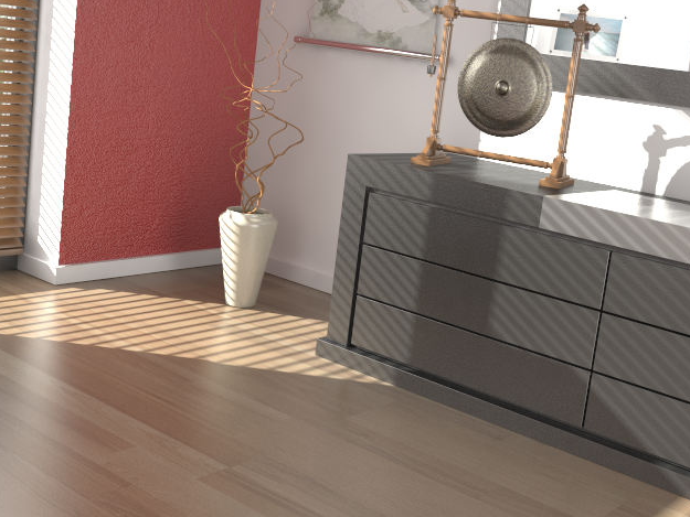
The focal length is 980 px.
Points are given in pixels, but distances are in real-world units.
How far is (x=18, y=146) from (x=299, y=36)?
1.05 m

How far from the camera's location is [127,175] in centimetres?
349

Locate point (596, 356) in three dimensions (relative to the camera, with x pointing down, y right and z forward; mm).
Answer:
(238, 608, 2341)

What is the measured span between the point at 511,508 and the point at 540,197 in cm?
76

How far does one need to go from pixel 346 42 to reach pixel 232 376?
1.37m

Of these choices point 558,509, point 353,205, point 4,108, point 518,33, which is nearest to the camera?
point 558,509

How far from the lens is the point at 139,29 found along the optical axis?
3382 mm

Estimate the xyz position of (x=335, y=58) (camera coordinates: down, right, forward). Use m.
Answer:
(-0.73, -0.04, 3.54)

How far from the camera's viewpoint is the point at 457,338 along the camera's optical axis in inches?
103

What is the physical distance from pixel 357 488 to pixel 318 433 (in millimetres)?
287

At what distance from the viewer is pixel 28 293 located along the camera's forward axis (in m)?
3.23

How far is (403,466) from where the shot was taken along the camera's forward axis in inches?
87.6

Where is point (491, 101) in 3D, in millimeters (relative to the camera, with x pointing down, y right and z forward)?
(-439, 411, 2704)

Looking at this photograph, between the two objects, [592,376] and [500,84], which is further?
[500,84]

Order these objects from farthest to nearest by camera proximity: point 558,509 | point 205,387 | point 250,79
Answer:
point 250,79 > point 205,387 > point 558,509

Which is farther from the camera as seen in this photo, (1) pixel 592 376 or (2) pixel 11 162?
(2) pixel 11 162

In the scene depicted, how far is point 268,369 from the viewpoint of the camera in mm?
2762

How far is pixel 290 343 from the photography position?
3.01 m

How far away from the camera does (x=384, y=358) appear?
2801mm

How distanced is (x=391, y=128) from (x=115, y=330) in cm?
115

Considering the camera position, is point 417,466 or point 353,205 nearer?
point 417,466

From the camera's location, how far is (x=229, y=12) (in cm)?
365

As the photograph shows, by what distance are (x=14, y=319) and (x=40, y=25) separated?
1022mm
